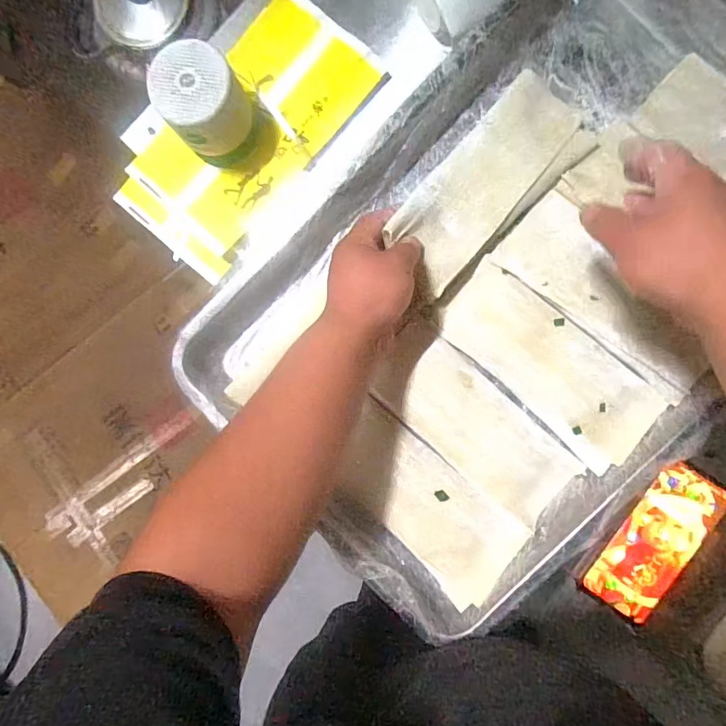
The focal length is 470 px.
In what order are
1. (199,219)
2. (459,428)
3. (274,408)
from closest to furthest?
(274,408)
(459,428)
(199,219)

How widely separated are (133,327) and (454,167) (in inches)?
49.47

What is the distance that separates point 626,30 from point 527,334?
312 mm

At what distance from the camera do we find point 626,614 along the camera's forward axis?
0.454 m

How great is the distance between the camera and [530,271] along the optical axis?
1.473ft

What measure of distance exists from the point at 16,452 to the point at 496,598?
1462 millimetres

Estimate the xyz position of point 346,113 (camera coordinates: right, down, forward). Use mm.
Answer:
(-17, -252, 473)

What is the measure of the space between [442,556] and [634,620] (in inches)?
7.73

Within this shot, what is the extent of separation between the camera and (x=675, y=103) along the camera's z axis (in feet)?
1.459

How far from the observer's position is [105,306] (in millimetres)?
1427

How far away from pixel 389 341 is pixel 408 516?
0.172 meters

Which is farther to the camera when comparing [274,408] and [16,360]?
[16,360]

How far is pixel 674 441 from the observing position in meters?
0.414

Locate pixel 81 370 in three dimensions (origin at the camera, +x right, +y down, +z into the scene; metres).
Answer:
(-0.845, 0.022, 1.407)

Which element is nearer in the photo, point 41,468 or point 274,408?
point 274,408

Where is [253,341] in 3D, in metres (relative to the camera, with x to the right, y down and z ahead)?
(-0.113, -0.022, 0.482)

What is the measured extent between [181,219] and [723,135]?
1.712ft

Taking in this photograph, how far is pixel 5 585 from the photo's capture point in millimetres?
1511

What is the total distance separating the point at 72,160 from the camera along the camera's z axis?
1299mm

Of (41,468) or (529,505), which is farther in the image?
(41,468)

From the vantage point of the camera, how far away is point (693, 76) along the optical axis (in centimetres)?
44.3

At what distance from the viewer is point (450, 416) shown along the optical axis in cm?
43.6

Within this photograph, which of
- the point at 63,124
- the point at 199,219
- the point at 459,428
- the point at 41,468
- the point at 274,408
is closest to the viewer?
the point at 274,408
